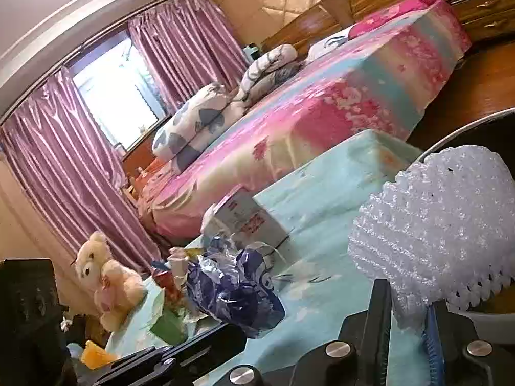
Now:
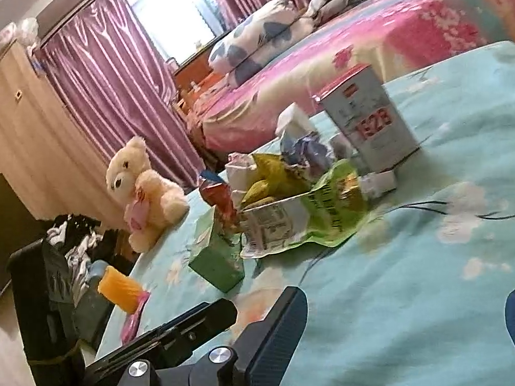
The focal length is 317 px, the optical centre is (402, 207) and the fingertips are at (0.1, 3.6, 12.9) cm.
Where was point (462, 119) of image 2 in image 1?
[312, 212]
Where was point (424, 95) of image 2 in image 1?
[300, 191]
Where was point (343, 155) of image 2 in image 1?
[241, 246]
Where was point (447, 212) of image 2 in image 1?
[293, 280]
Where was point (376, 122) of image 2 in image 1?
[254, 223]
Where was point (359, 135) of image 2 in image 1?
[245, 233]
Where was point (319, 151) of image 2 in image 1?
[224, 246]
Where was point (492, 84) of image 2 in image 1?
[342, 176]
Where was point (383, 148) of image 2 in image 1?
[263, 239]
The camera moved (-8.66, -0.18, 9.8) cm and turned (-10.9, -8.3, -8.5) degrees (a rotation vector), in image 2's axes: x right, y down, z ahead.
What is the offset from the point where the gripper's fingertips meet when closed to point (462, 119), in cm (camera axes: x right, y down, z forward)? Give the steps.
Match in image 1: (312, 212)
Lens distortion: small
With the camera's turn undone = (312, 212) rotated by (10.9, 8.3, 8.5) degrees = (363, 142)
Shift in x = 363 - 462 = -99 px
Pixels from centre = 363 - 402 = -39 px
Depth = (focal length * move right - pixels from centre * move ahead) / shift = (317 * (-8.66) - (-39) * 9.8) / (-99) = (-2745.22 - (-382.2)) / (-99) = -2363.02 / (-99) = 23.9 cm
Right of the camera ≈ 4.7 cm
Down from the camera ≈ -6.9 cm
From the fingertips = (right, down, depth) - fingertips = (4.7, -6.9, 23.9) - (0.1, 3.6, 12.9) = (4.6, -10.5, 11.0) cm
Between the fingers? no
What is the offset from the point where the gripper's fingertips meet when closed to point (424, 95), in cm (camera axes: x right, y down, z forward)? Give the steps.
Match in image 1: (300, 191)
Lens distortion: too large to triangulate
Depth by eye ≈ 29.3 cm
Right of the camera ≈ 2.1 cm
Down from the camera ≈ -10.8 cm
From the fingertips = (right, down, depth) - fingertips = (2.1, -10.8, 29.3) - (0.1, 3.6, 12.9) = (2.0, -14.4, 16.4) cm
Between the fingers? no
